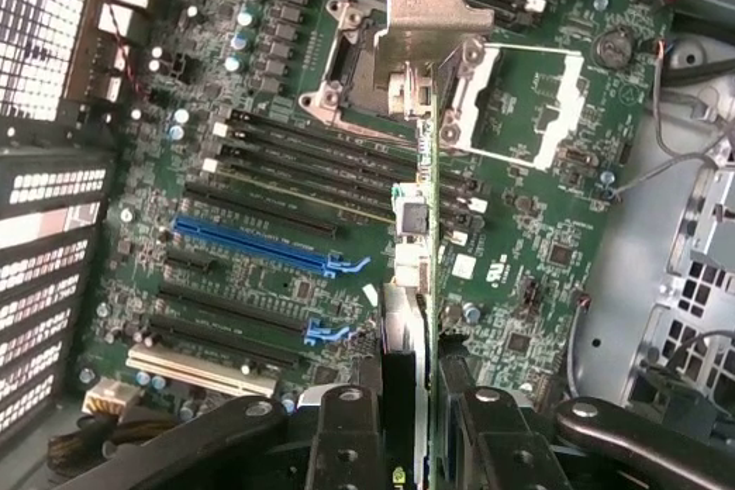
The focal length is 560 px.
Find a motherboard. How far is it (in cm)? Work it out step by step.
Position in the image: (262, 209)
Edges: (117, 109), (596, 249)
Span in pixels = sqrt((596 - 117)^2 + (249 - 109)^2) = 499 px
Physical span ≈ 29.0 cm
Distance = focal length * physical span / span in pixels = 560 * 29.0 / 499 = 32.5 cm
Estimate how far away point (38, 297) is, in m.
0.274
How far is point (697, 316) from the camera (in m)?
0.322
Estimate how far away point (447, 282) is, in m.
0.330
